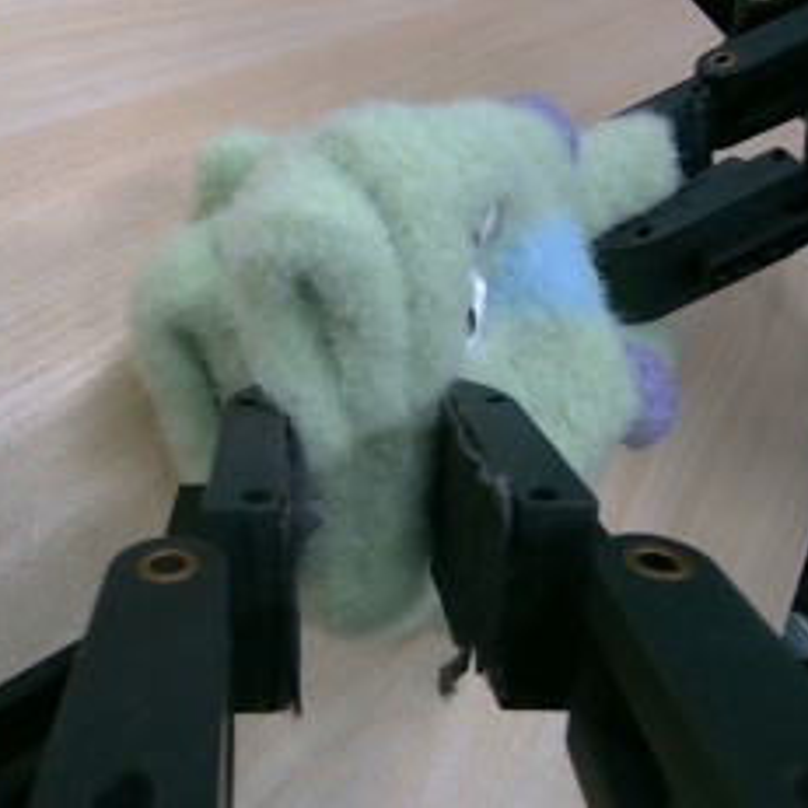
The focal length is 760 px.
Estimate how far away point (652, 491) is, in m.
0.183
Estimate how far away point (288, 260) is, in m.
0.086
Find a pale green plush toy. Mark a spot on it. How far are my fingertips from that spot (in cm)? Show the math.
Where the fingertips would meet: pixel (373, 431), depth ≈ 11.2 cm
Pale green plush toy: pixel (372, 274), depth ≈ 8.7 cm
Forward = object depth - fingertip depth = 8.7 - 11.2 = -2.5 cm
Right of the fingertips ≈ -0.2 cm
Down from the fingertips ≈ -1.9 cm
Straight-line distance = √(forward² + right² + down²) = √((-2.5)² + (-0.2)² + (-1.9)²) = 3.1 cm
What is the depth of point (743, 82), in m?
0.162
